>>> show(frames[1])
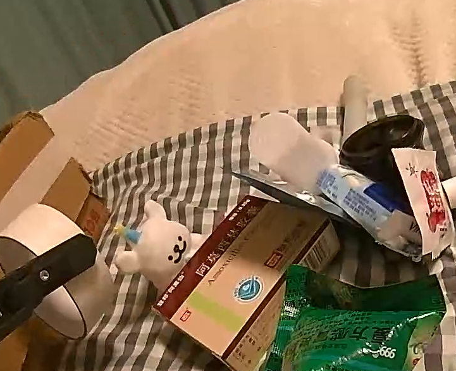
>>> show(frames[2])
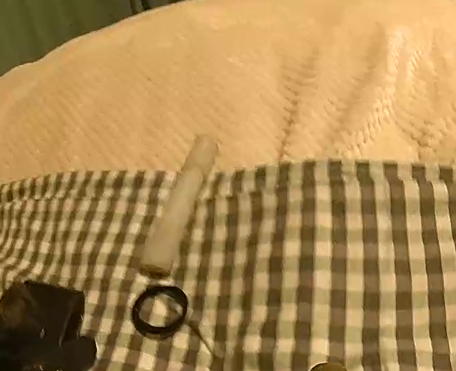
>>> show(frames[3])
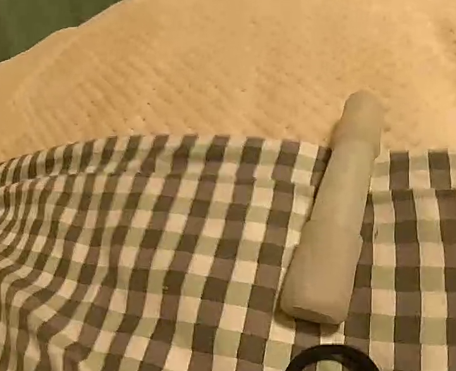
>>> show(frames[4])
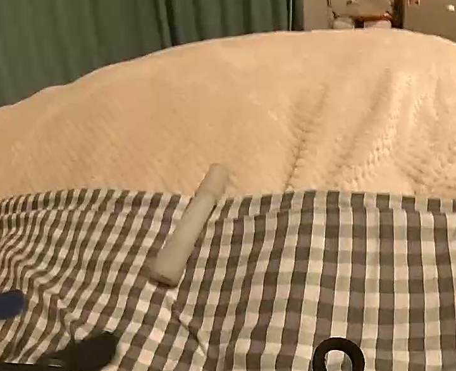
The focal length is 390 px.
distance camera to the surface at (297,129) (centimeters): 40
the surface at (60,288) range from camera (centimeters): 30
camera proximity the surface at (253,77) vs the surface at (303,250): surface at (303,250)
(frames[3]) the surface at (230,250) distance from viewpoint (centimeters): 16
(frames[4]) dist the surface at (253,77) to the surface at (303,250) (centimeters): 29
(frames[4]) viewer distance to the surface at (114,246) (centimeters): 33
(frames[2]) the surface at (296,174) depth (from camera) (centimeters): 27
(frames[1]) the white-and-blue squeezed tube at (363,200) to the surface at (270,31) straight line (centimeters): 35
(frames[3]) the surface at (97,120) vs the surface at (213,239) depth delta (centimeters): 10
